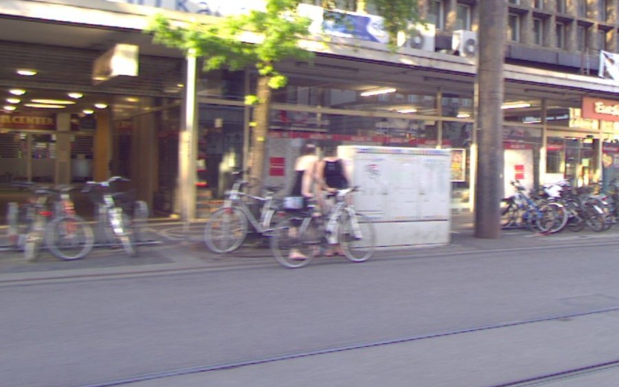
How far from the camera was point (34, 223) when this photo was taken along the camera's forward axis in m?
9.47

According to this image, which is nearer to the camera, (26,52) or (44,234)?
(44,234)

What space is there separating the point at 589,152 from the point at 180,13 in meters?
15.2

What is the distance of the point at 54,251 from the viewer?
9409mm

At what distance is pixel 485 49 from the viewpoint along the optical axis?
12432 mm

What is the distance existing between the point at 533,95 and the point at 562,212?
8.09 m

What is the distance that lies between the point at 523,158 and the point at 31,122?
21.4 m

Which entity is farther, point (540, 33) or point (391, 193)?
point (540, 33)

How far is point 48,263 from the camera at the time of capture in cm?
905

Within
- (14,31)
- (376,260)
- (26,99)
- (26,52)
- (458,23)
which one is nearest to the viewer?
(376,260)

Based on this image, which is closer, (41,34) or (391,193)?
(391,193)

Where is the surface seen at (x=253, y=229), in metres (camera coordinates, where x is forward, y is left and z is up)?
(10.62, 0.83, -0.53)

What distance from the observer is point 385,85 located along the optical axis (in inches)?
721

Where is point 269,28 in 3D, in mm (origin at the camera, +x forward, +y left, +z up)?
(9737, 559, 2290)

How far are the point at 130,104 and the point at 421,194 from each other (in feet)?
35.3

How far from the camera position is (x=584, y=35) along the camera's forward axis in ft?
65.5

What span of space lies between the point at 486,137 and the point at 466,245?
8.01 feet

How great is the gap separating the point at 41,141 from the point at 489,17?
2371cm

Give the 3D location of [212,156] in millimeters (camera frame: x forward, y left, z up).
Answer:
(17494, 2425, 901)

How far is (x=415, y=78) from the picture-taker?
17.5m

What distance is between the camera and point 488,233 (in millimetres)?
12540

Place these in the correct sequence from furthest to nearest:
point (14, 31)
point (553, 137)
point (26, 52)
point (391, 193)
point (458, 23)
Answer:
point (553, 137)
point (458, 23)
point (26, 52)
point (14, 31)
point (391, 193)

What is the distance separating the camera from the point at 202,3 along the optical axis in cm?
1312
